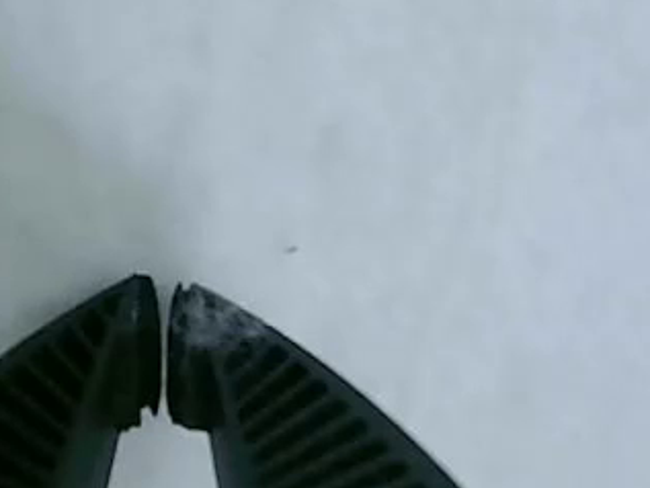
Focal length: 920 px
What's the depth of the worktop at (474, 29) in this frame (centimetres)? 14.2 cm
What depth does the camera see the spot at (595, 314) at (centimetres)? 16.1 cm
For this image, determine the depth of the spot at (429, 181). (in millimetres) 146 mm
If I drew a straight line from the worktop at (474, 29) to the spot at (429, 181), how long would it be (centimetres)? 2.4 cm
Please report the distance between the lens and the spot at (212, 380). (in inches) 4.4 in
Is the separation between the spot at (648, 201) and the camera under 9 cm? No
